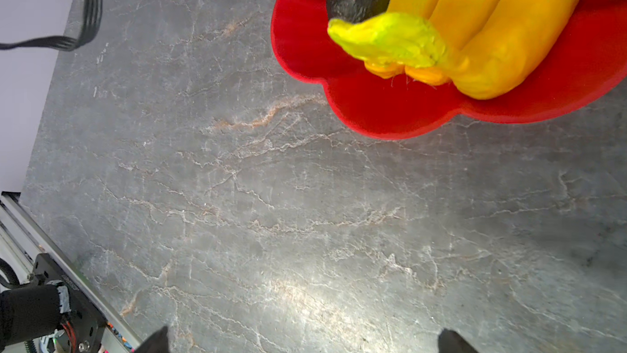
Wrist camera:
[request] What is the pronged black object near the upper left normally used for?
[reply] Picking up food
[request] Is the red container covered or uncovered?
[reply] The red container is uncovered.
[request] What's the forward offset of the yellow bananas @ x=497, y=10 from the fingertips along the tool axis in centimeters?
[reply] Approx. 12.7 cm
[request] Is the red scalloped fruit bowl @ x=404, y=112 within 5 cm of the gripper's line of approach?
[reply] No
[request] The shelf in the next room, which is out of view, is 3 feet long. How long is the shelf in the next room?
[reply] The shelf in the next room is 3 feet long.
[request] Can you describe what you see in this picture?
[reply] A red dish with a wavy rim holds yellow banana-like items on a grey veined surface, with part of a black fork-like object and some wired metal equipment at the left.
